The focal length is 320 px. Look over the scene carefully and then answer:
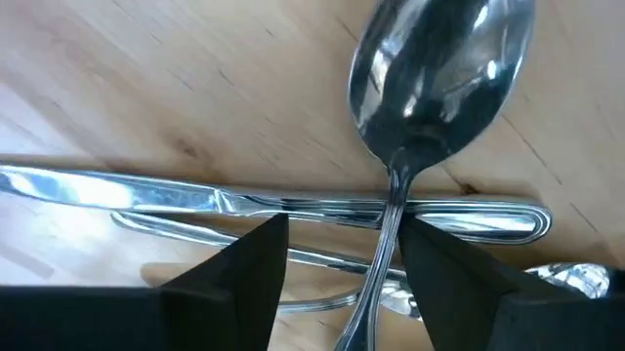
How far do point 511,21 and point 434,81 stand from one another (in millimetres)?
21

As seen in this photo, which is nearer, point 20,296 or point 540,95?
point 20,296

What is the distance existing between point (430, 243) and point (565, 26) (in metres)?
0.06

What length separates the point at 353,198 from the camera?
10.7 centimetres

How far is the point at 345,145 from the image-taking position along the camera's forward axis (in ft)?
0.34

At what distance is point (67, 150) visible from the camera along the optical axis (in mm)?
117

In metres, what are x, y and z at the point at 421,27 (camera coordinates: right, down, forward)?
(0.025, -0.036, 0.074)

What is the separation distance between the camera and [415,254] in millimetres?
92

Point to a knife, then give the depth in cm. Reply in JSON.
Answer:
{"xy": [245, 199], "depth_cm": 11.5}

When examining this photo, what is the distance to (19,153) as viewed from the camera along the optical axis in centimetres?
12.0

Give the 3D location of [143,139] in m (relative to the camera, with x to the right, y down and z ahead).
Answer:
(-0.061, -0.014, 0.111)

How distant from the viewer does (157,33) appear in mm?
89

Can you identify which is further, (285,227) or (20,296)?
(285,227)

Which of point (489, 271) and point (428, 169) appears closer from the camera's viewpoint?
point (489, 271)

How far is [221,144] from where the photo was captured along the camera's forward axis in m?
0.11

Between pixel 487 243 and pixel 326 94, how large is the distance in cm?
7.7

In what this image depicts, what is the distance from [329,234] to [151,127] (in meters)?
0.07

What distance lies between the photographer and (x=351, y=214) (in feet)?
0.36
